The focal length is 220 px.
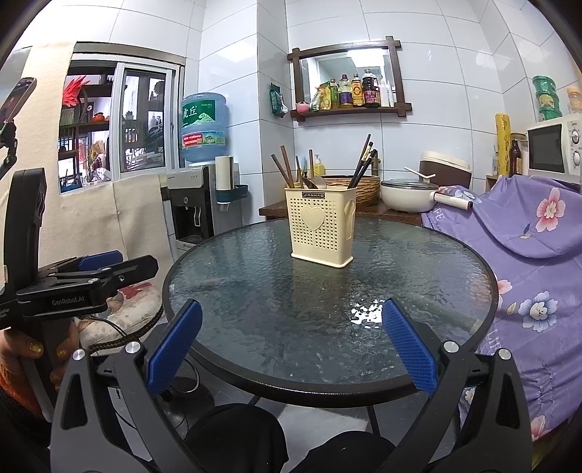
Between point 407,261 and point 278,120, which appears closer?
point 407,261

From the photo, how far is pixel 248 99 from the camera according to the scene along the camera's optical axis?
3.505ft

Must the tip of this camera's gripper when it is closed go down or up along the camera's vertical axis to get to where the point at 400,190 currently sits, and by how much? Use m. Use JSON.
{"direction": "up", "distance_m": 0.224}

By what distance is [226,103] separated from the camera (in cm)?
113.4

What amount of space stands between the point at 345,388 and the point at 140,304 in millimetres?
560

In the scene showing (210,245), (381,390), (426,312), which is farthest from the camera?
(210,245)

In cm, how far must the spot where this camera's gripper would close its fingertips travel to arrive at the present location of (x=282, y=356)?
14.6

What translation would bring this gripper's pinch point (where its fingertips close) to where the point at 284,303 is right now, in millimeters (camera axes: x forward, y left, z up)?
(212, 12, -71)

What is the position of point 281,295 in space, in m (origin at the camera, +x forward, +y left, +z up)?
(0.364, 0.015, -0.100)

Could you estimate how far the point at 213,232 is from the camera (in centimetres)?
110.4

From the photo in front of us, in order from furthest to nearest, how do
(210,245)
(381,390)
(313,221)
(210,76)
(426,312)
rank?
(210,76), (210,245), (313,221), (426,312), (381,390)

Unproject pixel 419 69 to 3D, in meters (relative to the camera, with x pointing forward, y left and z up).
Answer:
(0.921, -0.796, 1.021)

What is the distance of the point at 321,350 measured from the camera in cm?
23.7

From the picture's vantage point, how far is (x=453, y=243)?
513mm

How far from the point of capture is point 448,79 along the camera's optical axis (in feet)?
2.805

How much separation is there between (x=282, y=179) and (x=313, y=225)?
0.961 meters

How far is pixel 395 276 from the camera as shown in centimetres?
39.2

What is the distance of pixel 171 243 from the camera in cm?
121.7

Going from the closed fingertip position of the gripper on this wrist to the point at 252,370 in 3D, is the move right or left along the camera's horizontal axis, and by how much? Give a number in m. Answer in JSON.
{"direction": "left", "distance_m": 0.042}

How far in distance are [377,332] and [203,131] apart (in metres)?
1.152

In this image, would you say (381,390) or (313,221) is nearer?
(381,390)

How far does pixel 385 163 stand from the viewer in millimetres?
1230

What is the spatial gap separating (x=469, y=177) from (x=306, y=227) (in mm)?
996

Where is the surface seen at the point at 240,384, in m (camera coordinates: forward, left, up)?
(0.199, 0.054, -0.162)

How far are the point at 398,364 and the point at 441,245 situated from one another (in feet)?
1.481

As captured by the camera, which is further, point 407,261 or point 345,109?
point 345,109

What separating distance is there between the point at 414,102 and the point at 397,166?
44.1cm
